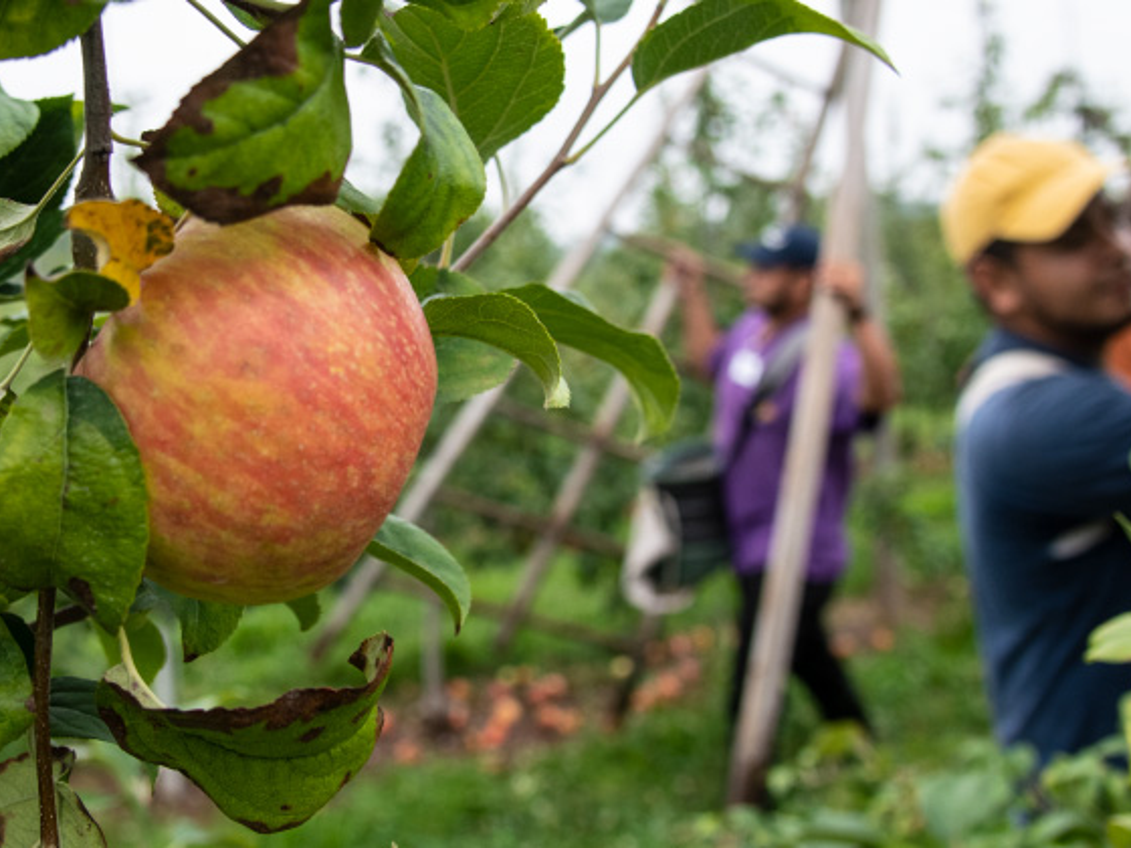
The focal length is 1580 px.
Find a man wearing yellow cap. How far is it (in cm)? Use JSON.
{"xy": [1081, 433], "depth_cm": 222.9}
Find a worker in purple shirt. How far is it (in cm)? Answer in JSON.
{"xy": [768, 433], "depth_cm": 409.3}
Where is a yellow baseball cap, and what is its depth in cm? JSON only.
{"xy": [1018, 192], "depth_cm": 252.5}
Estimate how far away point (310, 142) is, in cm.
94.6
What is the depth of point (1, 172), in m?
1.12
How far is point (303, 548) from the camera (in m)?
0.97
